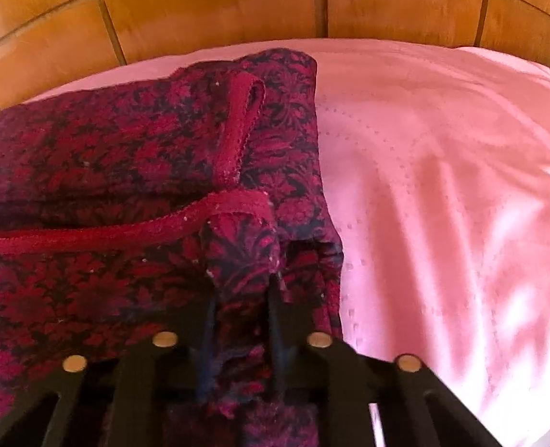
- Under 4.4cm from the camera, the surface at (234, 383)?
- No.
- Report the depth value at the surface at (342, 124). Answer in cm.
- 24.5cm.
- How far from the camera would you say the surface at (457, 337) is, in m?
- 0.133m.
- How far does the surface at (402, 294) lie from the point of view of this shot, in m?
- 0.152m.
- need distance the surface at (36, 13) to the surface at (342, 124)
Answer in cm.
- 58.0cm.
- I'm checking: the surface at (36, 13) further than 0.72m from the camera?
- No.
